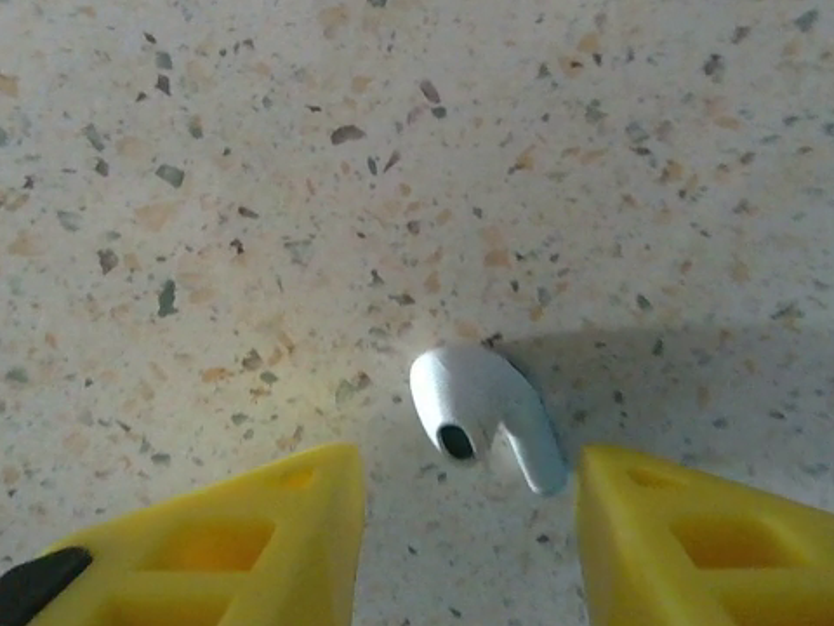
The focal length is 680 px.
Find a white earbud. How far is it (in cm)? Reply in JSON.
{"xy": [468, 390], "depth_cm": 9.4}
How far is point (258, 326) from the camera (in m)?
0.095
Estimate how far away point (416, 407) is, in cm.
10.2
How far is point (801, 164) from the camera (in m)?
0.092
